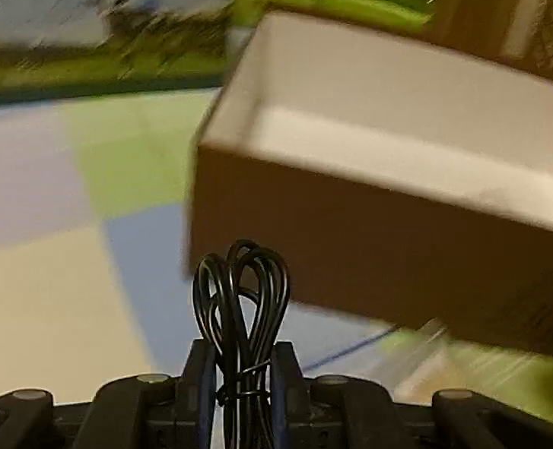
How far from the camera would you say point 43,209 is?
42cm

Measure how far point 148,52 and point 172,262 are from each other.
24cm

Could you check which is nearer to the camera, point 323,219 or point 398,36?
point 323,219

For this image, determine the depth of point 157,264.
40cm

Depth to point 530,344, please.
38cm

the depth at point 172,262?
40cm

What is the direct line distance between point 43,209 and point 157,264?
11cm

